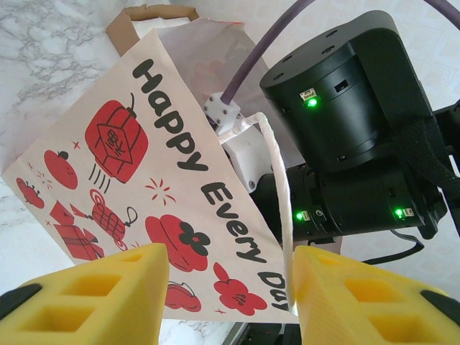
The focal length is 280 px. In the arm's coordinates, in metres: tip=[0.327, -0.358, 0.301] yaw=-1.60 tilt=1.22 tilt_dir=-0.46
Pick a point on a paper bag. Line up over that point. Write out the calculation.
Paper bag: pixel (144, 166)
Where the gripper would land: (1, 297)
Gap right in the picture ≈ 0.004 m
Gap up in the picture ≈ 0.066 m
Picture right, in the arm's axes = (cos(yaw), sin(yaw)) = (cos(-1.60), sin(-1.60)) = (-0.029, -1.000)
Picture up, in the arm's axes = (-sin(yaw), cos(yaw)) = (1.000, -0.029)
Move = gap right * picture right + gap up * picture up = 0.004 * (-0.029, -1.000) + 0.066 * (1.000, -0.029) = (0.066, -0.006) m
Goal = tip + move = (0.327, -0.358) + (0.066, -0.006) = (0.393, -0.364) m
Distance to move = sqrt(0.066^2 + (-0.006)^2) = 0.066 m
Lined up before moving (within 0.02 m)? 0.066 >= 0.02, so no
